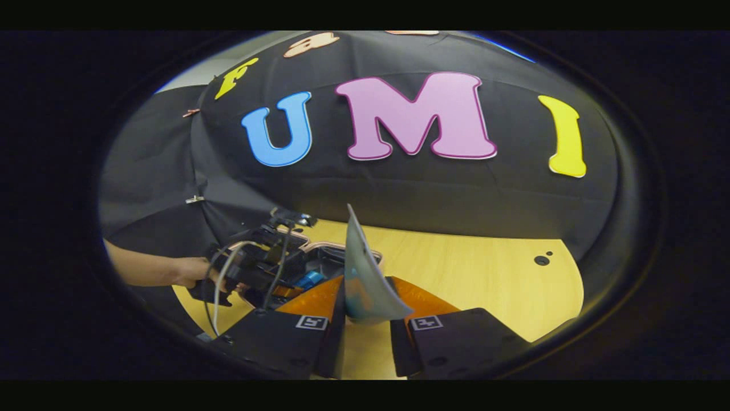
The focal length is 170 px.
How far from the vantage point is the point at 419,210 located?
0.48 metres

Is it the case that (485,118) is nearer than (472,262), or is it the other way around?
(485,118)

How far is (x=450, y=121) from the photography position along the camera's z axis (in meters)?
0.28

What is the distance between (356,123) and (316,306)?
0.42m

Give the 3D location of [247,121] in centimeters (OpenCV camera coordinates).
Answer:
(-46.8, -43.9, 42.3)

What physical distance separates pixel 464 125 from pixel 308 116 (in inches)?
15.90

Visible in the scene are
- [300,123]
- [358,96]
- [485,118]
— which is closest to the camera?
[485,118]

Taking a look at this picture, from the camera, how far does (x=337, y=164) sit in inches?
18.36

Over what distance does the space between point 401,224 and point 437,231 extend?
0.390 ft

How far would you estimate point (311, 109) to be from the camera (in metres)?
0.36

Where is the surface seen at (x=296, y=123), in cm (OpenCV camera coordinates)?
(-20.6, -32.3, 40.2)

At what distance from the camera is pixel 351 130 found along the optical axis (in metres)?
0.38

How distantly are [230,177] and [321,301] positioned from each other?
2.618 ft

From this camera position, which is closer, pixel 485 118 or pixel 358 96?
pixel 485 118

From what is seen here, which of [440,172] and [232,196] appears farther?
[232,196]

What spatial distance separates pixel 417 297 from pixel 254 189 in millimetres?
802

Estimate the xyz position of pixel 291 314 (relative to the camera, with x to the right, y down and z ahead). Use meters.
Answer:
(-0.038, 0.056, 0.069)

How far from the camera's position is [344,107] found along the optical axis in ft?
1.09

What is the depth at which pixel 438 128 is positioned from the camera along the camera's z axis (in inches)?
11.85

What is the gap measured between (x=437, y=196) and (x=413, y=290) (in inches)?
14.68

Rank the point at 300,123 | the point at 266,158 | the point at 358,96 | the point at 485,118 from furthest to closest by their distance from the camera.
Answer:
1. the point at 266,158
2. the point at 300,123
3. the point at 358,96
4. the point at 485,118

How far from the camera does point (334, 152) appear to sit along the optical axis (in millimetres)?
440

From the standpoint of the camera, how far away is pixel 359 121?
352mm
